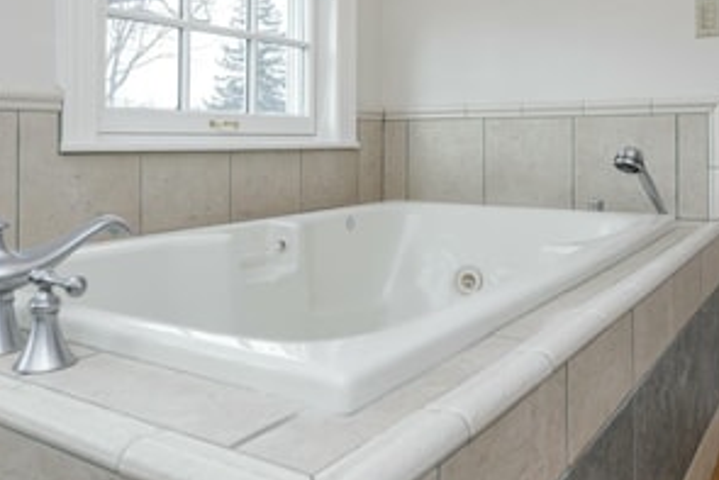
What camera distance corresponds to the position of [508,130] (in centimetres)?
216

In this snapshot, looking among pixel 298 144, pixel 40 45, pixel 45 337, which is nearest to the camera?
pixel 45 337

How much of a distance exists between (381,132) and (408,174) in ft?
0.61

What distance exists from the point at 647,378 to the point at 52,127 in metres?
1.20

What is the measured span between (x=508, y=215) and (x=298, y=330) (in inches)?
25.2

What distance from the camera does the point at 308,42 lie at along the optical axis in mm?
2171

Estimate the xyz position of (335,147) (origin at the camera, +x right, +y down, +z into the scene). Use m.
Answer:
(-0.08, -0.30, 2.20)

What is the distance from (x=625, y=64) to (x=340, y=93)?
88cm

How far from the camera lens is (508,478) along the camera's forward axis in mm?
670

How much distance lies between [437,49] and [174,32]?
0.91 metres

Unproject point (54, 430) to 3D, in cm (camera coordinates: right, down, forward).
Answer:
(-25, 15, 61)

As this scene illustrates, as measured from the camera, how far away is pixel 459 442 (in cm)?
58

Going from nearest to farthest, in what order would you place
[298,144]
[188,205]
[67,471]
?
[67,471] → [188,205] → [298,144]

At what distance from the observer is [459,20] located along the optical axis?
7.29 ft

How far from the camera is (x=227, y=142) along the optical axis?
182 cm

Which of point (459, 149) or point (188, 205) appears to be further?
point (459, 149)

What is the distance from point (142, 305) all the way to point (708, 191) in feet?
4.80

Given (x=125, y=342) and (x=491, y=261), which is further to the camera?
(x=491, y=261)

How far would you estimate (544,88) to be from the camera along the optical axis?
2087 mm

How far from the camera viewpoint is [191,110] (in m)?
1.80

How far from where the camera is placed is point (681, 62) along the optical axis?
186 centimetres

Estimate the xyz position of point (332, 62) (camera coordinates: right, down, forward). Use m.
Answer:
(-0.09, -0.58, 2.21)

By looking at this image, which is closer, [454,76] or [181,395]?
[181,395]
